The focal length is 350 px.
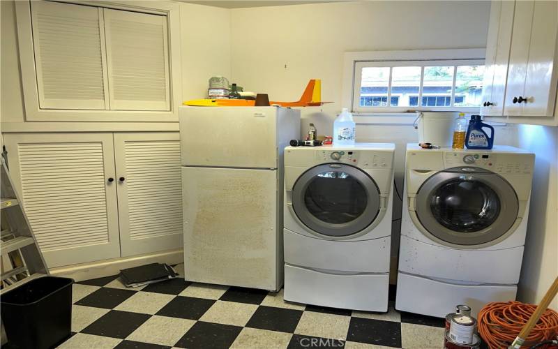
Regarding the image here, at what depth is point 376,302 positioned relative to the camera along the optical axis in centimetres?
215

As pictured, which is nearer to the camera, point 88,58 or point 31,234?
point 31,234

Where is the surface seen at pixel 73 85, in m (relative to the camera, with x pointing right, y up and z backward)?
(-1.44, 0.62, -2.46)

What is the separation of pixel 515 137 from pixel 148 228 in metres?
2.75

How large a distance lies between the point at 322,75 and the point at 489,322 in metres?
1.99

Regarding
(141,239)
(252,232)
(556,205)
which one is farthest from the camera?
(141,239)

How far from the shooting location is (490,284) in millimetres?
1965

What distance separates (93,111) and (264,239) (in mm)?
1529

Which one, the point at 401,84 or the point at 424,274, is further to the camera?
the point at 401,84

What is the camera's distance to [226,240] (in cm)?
243

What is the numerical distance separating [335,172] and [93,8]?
79.4 inches

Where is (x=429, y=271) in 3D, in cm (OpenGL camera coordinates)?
(87, -56, -204)

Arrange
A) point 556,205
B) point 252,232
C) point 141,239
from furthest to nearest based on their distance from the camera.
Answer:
point 141,239 → point 252,232 → point 556,205

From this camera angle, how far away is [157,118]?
2.70 m

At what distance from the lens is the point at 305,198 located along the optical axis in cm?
218

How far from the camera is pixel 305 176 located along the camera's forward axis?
84.2 inches

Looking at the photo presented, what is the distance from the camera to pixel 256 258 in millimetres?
2393

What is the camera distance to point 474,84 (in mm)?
2557

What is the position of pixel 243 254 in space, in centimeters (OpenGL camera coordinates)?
(-24, -55, -241)

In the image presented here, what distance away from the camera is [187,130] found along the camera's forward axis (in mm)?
2361

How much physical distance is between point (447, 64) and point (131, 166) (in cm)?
247

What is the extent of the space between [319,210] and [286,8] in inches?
66.8
